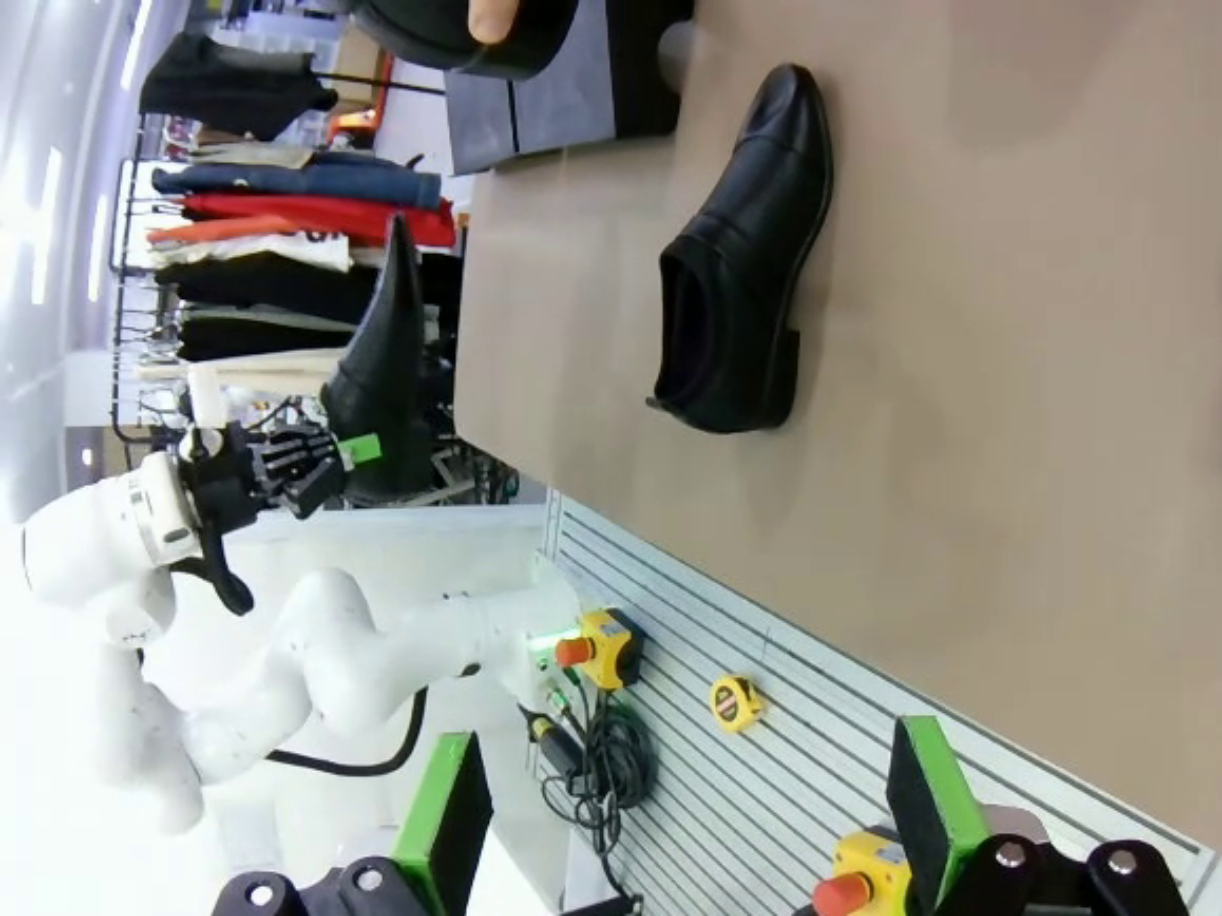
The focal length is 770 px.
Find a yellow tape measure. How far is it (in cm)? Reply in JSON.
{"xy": [733, 703], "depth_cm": 80.2}
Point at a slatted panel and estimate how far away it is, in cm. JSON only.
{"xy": [845, 699], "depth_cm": 70.0}
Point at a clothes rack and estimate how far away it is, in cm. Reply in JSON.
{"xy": [277, 235], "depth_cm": 160.9}
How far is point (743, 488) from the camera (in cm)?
59.4
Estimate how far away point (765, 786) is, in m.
0.802
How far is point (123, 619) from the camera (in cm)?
55.8
